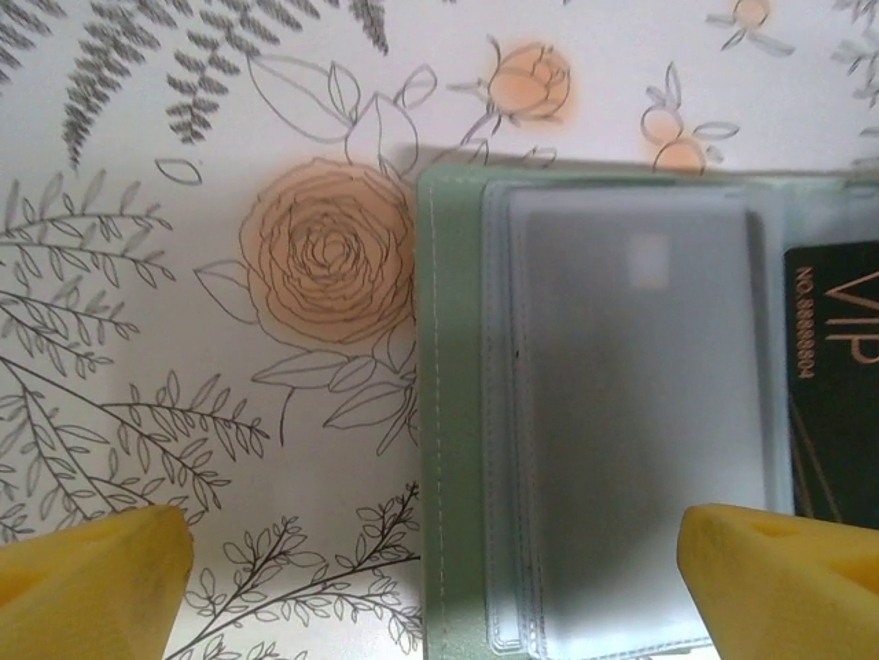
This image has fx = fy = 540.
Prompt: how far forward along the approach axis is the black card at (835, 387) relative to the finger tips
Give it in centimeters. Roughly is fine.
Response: 3 centimeters

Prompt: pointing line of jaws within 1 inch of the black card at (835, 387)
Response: no

